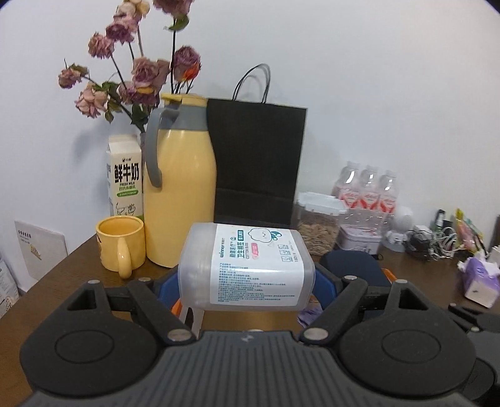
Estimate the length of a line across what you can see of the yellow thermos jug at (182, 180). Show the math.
Actual span ≈ 13.2 cm
Endpoints: (143, 179), (216, 182)
Span in pixels = sqrt((216 - 143)^2 + (182 - 179)^2) = 73 px
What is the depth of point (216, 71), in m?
0.533
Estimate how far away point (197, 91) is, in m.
0.551
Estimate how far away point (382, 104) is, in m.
0.532
